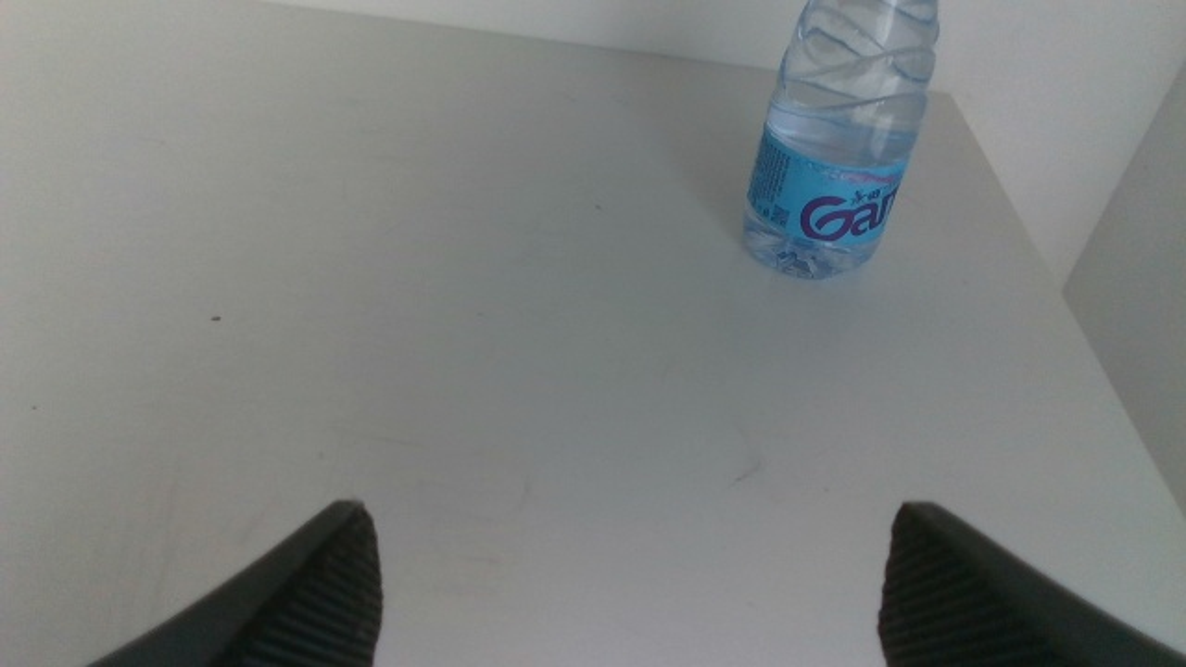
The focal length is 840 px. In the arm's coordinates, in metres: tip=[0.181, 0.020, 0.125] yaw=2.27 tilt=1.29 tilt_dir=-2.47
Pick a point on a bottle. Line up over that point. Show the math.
Bottle: at (858, 62)
Spot straight below the gripper: below the image
Error right in the image: about 0.100 m
Error up in the image: about 0.266 m
Image right, in the arm's axes = (cos(yaw), sin(yaw)) = (cos(2.27), sin(2.27)) = (-0.644, 0.765)
Image up, in the arm's axes = (-sin(yaw), cos(yaw)) = (-0.765, -0.644)
Move = error right * image right + error up * image up = 0.100 * (-0.644, 0.765) + 0.266 * (-0.765, -0.644) = (-0.268, -0.095) m
New position = tip + move = (0.181, 0.020) + (-0.268, -0.095) = (-0.087, -0.075) m
Length of the move = sqrt((-0.268)^2 + (-0.095)^2) = 0.284 m
Lined up before moving (within 0.02 m)? 0.284 >= 0.02, so no
